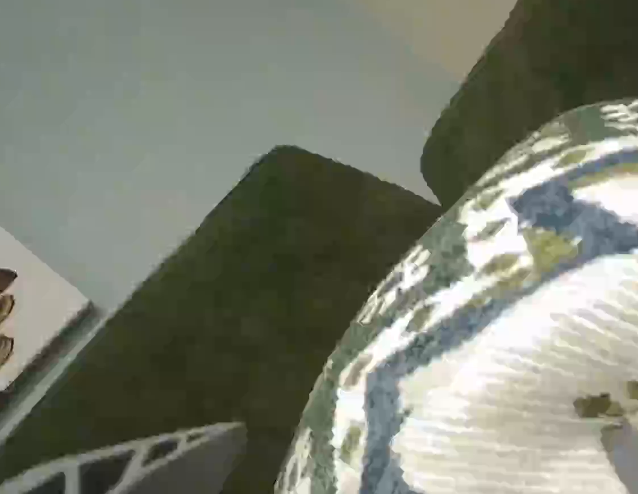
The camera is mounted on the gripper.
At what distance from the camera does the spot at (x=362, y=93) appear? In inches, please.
Close to 58.0in.
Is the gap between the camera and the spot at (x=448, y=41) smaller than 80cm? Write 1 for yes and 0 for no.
0
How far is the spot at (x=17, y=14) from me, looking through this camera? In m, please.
1.179m, roughly.
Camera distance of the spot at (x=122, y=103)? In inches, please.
Its depth is about 46.3in.
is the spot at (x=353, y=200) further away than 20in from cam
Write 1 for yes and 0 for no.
1
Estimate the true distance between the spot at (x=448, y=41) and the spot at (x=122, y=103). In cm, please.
~93.1cm
